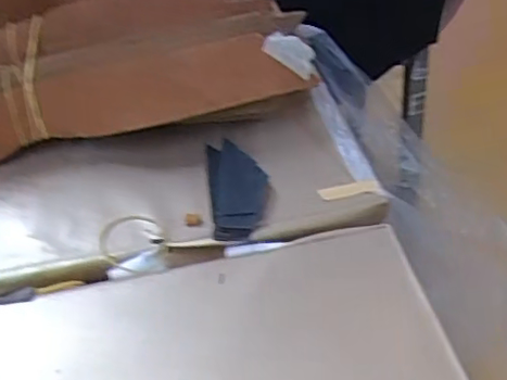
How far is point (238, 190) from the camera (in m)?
0.386
